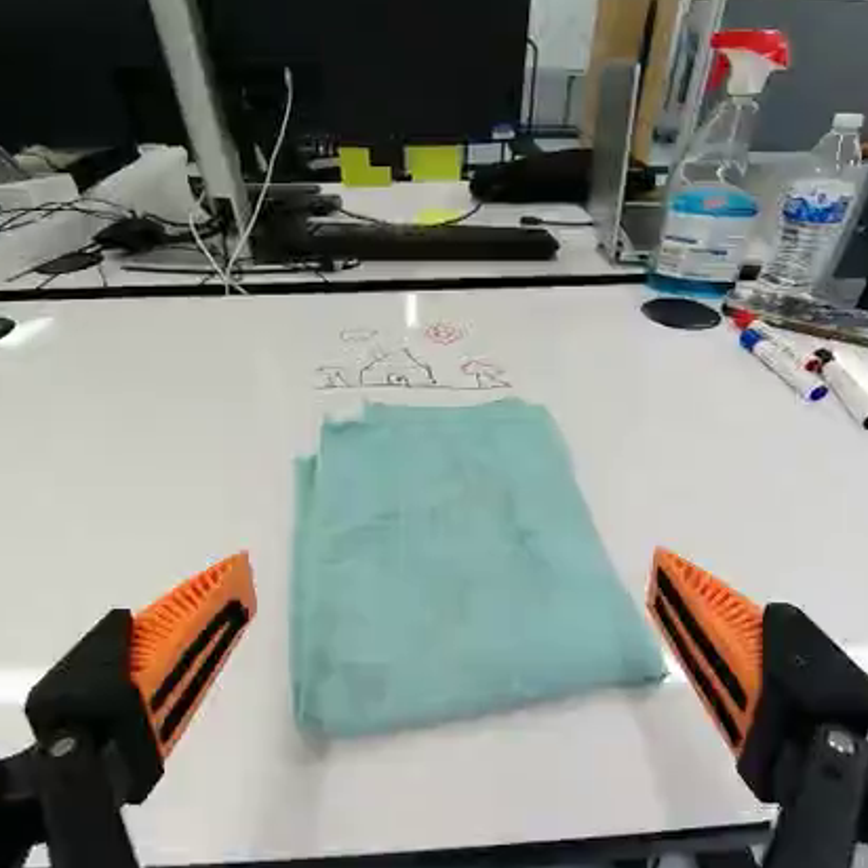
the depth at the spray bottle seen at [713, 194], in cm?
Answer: 57.6 cm
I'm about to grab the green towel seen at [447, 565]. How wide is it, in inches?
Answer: 7.6 in
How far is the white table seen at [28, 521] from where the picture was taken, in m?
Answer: 0.336 m
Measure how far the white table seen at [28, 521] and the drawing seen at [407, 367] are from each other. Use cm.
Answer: 32.7 cm
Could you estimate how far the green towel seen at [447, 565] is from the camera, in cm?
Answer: 29.8 cm
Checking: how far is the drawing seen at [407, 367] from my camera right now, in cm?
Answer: 50.8 cm
